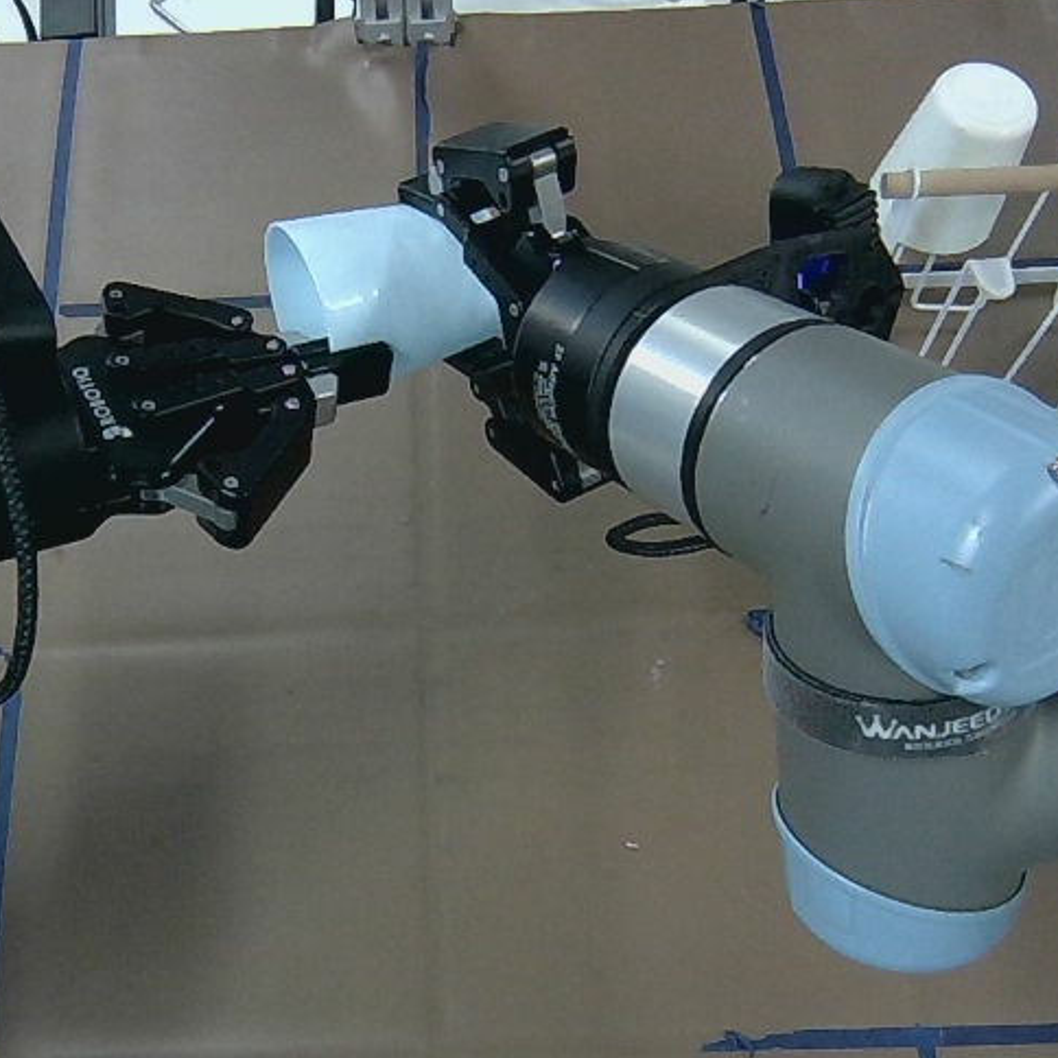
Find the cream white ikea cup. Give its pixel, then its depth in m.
(976, 114), 0.817 m
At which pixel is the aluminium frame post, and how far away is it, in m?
(405, 1), 1.036 m
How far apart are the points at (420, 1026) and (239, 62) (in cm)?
68.6
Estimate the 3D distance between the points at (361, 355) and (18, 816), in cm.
39.7
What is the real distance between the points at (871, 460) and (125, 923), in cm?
54.7
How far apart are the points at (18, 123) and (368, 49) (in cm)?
24.8
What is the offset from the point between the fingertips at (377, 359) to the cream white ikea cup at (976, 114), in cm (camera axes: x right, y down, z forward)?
31.7, -17.4, 22.3
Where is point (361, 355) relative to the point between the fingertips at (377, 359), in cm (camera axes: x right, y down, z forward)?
-0.6, 0.1, -1.5
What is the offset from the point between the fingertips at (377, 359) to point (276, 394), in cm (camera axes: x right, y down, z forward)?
-3.7, 1.9, -3.2
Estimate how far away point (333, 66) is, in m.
1.067
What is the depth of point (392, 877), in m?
0.828
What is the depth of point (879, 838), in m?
0.452
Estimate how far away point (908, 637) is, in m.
0.387
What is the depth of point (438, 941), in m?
0.809
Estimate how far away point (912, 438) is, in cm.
38.5
